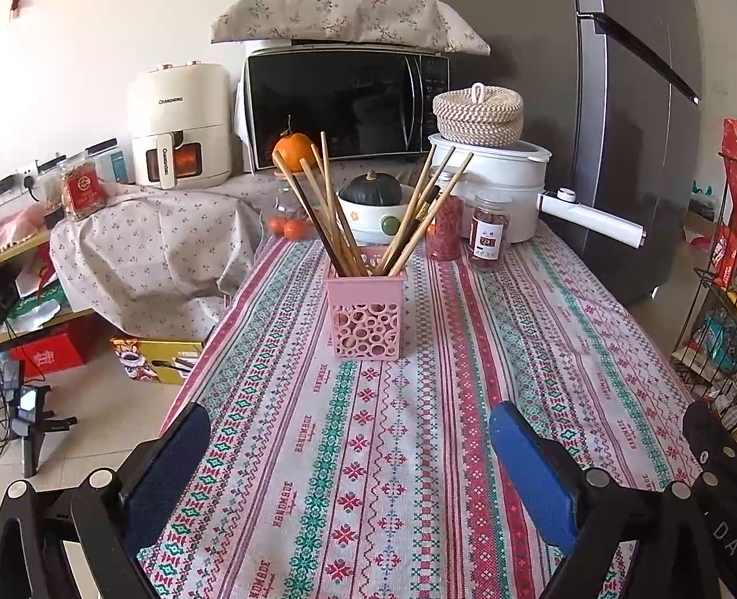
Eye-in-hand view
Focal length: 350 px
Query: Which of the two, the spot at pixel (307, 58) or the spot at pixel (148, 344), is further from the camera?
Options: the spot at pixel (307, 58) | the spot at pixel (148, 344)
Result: the spot at pixel (148, 344)
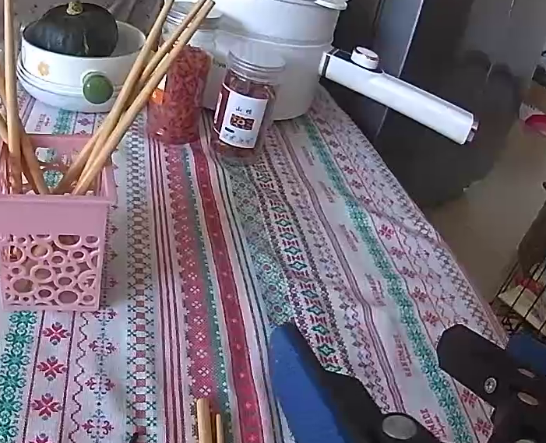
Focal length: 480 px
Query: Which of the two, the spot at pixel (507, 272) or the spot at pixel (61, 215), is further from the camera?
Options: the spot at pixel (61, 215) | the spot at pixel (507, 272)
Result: the spot at pixel (507, 272)
